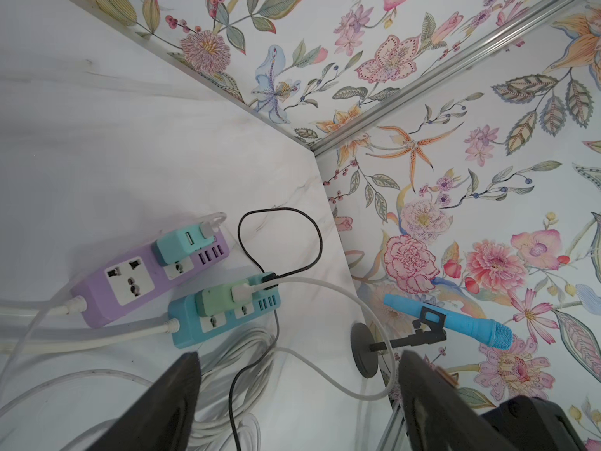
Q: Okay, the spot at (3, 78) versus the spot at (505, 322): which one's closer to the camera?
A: The spot at (3, 78).
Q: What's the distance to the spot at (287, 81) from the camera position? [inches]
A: 23.3 inches.
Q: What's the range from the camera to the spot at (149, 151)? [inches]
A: 13.1 inches.
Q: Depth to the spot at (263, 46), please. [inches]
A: 19.6 inches.
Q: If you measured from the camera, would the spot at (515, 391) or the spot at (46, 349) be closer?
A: The spot at (46, 349).
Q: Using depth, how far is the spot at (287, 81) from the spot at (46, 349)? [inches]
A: 22.9 inches.
